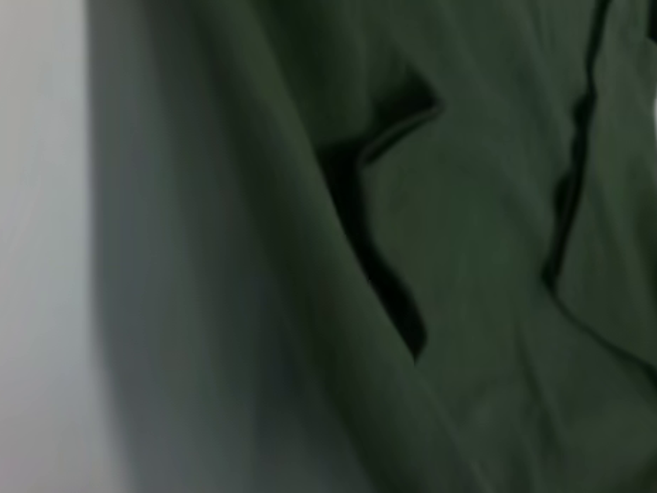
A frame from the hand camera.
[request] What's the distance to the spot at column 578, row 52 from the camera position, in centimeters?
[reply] roughly 46.1 cm
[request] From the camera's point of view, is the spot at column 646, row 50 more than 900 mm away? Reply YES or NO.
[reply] NO
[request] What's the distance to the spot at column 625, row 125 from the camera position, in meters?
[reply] roughly 0.534 m
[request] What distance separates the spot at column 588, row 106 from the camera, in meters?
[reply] roughly 0.475 m
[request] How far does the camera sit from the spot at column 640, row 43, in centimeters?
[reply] roughly 56.1 cm
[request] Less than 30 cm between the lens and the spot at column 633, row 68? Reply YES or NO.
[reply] NO
